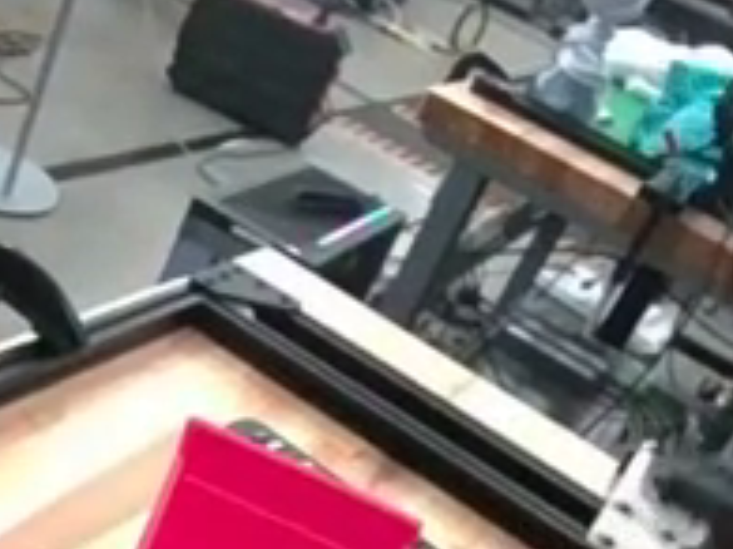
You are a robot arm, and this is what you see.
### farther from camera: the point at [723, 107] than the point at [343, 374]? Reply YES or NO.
YES

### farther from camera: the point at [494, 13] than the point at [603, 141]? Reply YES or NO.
YES

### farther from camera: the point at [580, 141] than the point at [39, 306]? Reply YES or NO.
YES

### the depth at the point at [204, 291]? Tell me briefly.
The camera sees the point at [204, 291] at a depth of 81 cm.

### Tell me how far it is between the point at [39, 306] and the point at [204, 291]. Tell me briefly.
The real-world distance between the point at [39, 306] and the point at [204, 291] is approximately 17 cm.

